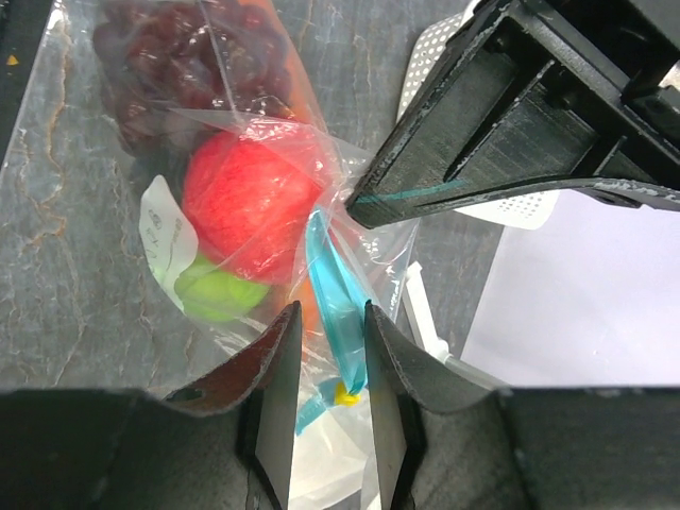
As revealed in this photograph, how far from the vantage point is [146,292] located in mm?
348

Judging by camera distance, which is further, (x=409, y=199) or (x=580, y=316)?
(x=580, y=316)

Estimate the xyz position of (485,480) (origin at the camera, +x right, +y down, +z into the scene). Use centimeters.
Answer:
(1.3, 2.1, 3.8)

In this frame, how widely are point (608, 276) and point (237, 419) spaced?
738 millimetres

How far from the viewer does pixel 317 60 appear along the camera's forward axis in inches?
16.03

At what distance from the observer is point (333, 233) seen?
0.160m

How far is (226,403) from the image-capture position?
0.223ft

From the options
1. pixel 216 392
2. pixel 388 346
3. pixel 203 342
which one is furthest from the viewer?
pixel 203 342

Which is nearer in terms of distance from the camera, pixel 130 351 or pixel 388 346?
pixel 388 346

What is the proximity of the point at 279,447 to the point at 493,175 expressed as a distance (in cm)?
11.4

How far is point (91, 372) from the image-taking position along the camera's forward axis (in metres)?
0.334

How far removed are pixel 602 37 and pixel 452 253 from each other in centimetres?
54.0

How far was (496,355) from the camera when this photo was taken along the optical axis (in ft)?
2.414

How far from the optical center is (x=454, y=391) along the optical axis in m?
0.073

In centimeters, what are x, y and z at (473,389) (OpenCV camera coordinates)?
(2.5, 2.4, 7.6)

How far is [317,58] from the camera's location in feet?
1.335

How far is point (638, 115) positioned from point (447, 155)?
2.34 inches

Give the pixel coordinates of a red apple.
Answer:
[250,203]
